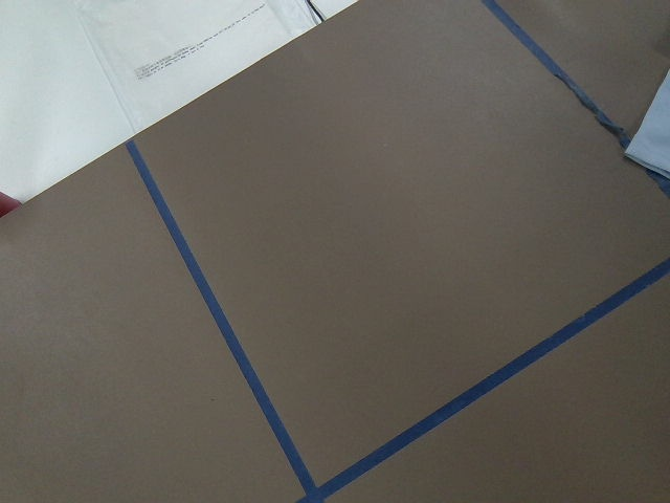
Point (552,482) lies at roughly thirty-eight centimetres from the camera.
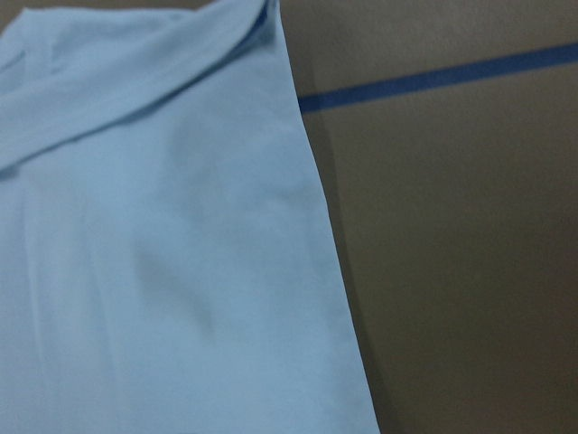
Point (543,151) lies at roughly twenty-one centimetres from the camera.
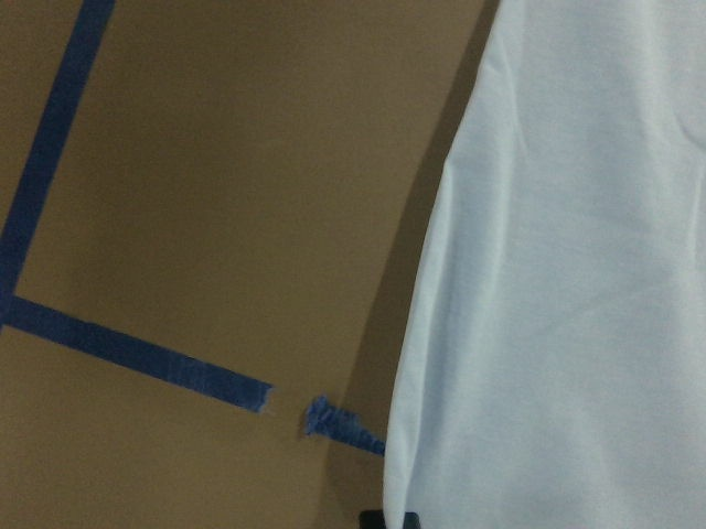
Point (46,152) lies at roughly seventeen centimetres from the camera.
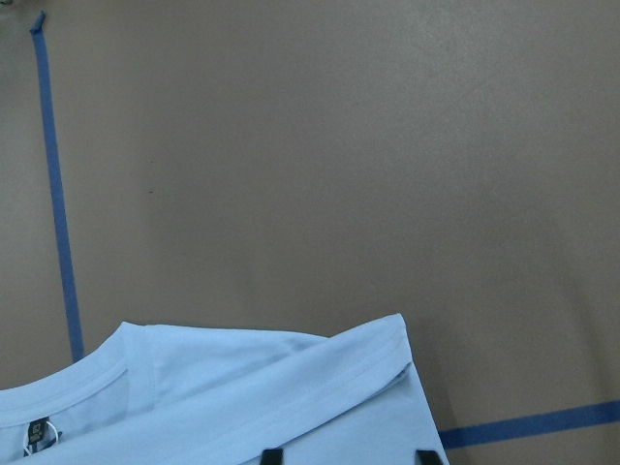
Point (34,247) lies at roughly thirty-three centimetres from the camera.
